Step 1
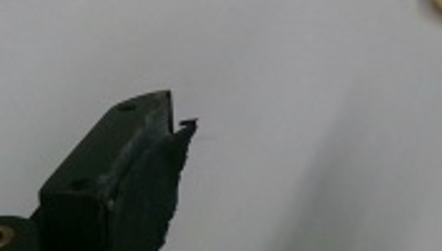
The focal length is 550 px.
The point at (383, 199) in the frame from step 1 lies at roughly 0.166 m from the camera.
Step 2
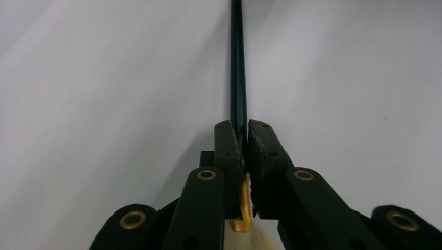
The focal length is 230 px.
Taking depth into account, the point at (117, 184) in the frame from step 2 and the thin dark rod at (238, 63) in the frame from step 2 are 0.085 m apart.
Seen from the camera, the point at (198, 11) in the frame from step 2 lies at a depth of 0.131 m.
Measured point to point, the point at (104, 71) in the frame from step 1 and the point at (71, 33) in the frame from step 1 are 0.020 m apart.
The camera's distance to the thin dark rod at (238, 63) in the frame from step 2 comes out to 0.120 m.
